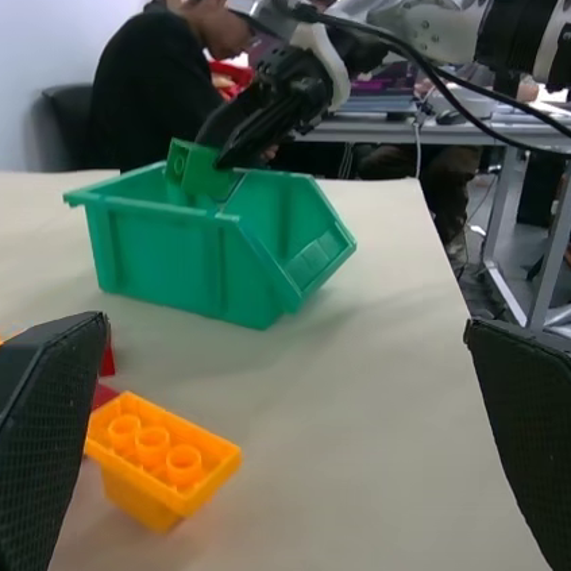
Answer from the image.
Quick question, how long is the green block at 227,245? Answer in millimetres.
about 206 mm
How broad is the green block at 227,245? Answer in millimetres.
about 109 mm
For this image, determine the depth of the green block at 227,245. Answer in millimetres.
about 345 mm
